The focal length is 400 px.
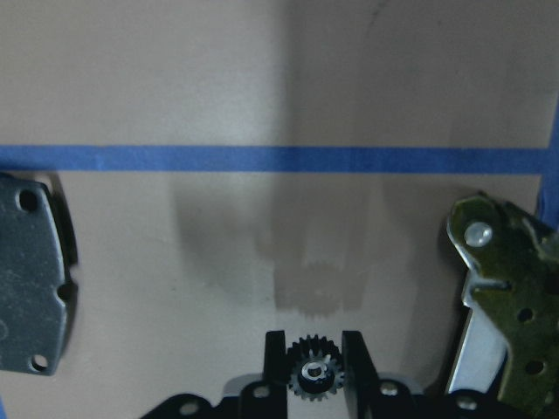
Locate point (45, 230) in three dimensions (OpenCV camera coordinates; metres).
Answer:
(-0.087, 0.007, 0.150)

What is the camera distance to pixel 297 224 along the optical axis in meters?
0.16

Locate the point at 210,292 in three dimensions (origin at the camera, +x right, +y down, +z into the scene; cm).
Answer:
(-3.0, 3.4, 16.9)

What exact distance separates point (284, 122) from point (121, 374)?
13.6cm

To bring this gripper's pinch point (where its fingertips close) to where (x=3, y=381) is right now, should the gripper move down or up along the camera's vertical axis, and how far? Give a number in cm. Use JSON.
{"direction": "down", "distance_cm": 2.2}

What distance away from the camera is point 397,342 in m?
0.18

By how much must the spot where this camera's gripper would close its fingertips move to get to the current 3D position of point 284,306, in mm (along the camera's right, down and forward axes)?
(-11, -17, 11)

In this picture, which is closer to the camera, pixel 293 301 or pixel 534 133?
pixel 534 133

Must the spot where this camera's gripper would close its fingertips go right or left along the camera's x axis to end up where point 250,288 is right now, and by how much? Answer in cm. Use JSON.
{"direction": "left", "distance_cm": 2.6}

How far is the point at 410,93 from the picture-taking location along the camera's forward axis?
14.1cm

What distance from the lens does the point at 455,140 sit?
0.478ft

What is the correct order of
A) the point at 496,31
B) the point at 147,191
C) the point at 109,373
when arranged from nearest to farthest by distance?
the point at 496,31
the point at 147,191
the point at 109,373

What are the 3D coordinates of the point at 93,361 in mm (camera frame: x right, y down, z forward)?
(-85, 68, 183)

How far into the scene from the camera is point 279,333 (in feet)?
0.49

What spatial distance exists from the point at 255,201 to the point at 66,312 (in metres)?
0.09

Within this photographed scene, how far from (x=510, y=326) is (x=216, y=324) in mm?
117

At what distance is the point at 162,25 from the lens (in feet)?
0.44

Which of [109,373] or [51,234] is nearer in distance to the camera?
[51,234]

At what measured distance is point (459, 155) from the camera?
14.8 cm

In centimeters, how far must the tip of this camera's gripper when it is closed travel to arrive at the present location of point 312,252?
4.1

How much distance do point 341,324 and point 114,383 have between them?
4.25 inches

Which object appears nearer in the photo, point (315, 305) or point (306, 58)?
point (306, 58)

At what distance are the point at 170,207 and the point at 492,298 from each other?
0.412ft

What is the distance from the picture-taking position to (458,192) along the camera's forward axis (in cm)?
15.2

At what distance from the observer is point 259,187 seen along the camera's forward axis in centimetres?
15.3

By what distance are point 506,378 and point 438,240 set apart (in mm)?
63

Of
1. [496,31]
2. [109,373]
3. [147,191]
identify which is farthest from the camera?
[109,373]
